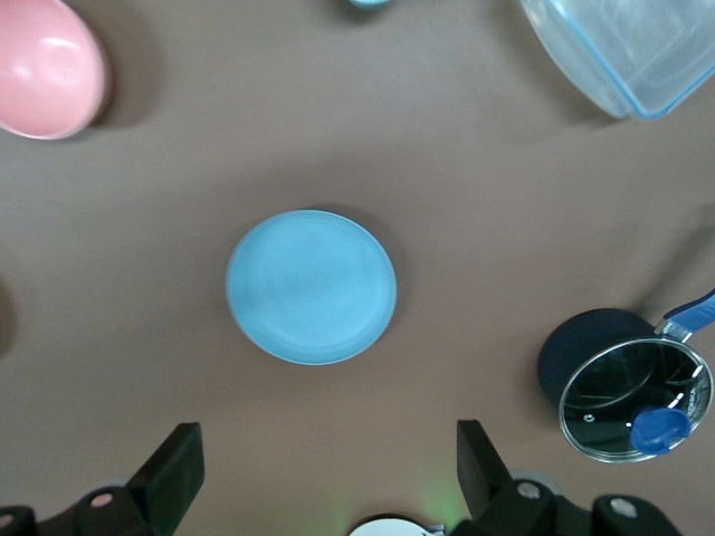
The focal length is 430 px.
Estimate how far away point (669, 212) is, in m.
0.500
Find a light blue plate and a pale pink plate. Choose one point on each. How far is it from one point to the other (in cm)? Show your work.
Light blue plate: at (311, 285), depth ≈ 53.2 cm
Pale pink plate: at (53, 66), depth ≈ 44.4 cm
Difference across the image ≈ 34.6 cm
Depth difference = 53.2 − 44.4 = 8.8 cm
Distance = √(difference across the image² + depth difference²) = √(34.6² + 8.8²) = 35.7 cm
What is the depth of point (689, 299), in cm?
53.9
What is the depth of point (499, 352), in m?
0.565
